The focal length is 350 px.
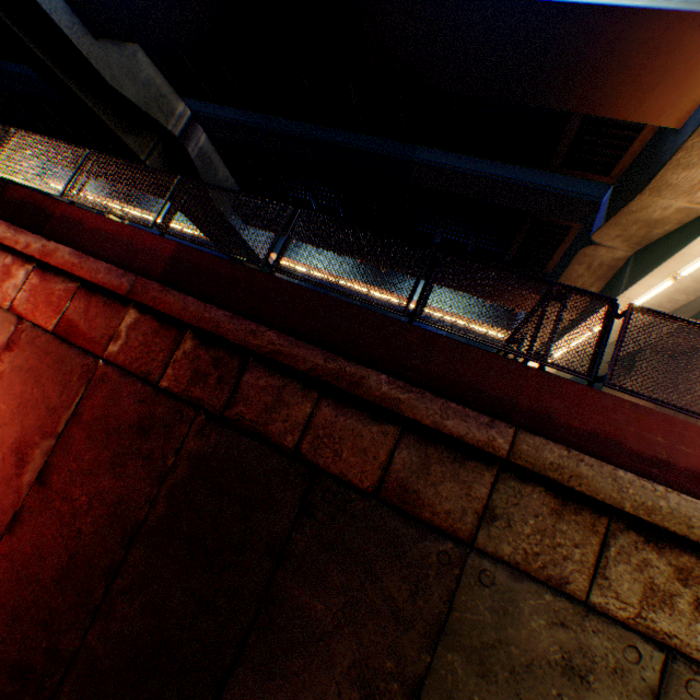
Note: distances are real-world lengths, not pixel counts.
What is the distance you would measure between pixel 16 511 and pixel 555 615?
742 centimetres

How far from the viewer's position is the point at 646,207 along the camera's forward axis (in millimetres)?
8641

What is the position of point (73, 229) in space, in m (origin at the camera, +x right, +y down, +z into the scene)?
(-5.36, -2.34, 6.79)

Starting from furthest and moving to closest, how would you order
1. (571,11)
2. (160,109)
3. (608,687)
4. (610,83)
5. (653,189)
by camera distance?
1. (160,109)
2. (653,189)
3. (610,83)
4. (571,11)
5. (608,687)

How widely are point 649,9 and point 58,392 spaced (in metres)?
11.8

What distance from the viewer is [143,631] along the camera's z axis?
14.8ft

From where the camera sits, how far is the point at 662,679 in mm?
3459

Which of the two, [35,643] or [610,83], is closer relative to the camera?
[35,643]

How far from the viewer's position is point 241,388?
505 cm

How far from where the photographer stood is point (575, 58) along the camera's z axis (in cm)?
703

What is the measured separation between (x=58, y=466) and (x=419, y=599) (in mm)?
5543

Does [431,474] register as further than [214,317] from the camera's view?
No

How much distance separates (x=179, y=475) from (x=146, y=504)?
0.64 meters

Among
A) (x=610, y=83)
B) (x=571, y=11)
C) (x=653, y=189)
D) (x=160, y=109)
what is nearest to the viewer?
(x=571, y=11)

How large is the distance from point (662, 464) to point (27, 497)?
865 centimetres

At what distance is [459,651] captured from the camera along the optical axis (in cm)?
383

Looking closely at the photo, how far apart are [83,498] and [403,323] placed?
17.5 ft

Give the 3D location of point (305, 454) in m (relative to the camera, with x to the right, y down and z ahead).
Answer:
(-0.59, 1.39, 4.64)

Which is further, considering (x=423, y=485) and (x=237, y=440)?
(x=237, y=440)

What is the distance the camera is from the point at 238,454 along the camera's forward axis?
484cm

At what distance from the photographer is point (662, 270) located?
9.38m

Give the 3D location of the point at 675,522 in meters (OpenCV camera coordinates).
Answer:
(3.33, 1.76, 3.58)

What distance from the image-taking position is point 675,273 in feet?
30.4
